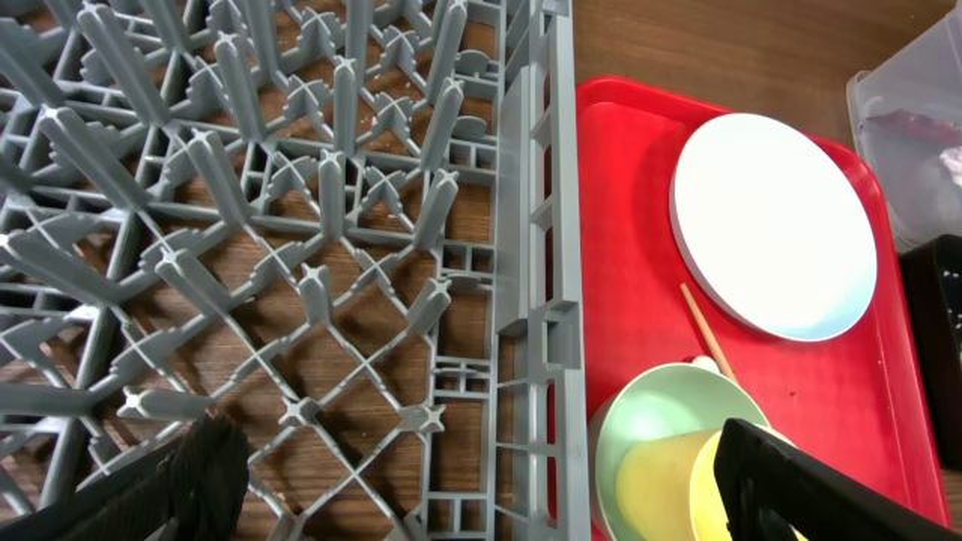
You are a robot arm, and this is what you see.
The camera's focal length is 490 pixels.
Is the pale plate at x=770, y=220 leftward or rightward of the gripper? Right.
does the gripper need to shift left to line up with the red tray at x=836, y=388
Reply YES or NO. NO.
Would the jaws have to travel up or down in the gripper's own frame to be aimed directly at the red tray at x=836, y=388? Down.
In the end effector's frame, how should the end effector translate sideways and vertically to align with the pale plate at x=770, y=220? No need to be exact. Right 0.23 m and down 0.06 m.
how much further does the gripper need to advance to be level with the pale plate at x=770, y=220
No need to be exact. Approximately 0.29 m.
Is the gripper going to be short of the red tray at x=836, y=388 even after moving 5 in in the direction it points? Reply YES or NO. YES.
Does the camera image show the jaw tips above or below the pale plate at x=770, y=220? Below.
